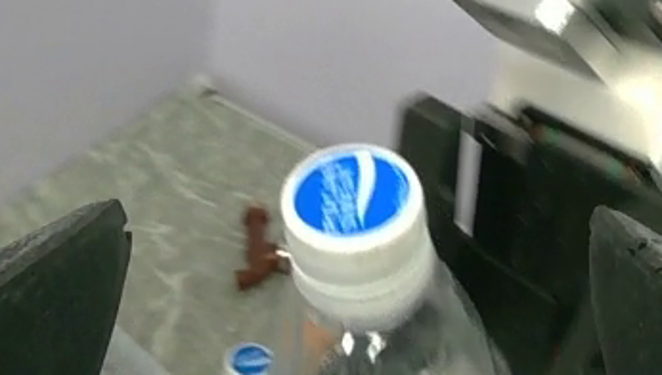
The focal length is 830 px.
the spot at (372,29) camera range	36.5 inches
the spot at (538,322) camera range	10.5 inches
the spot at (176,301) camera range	31.8 inches
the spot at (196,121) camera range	39.8 inches
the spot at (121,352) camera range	28.4 inches
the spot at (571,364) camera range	8.8 inches
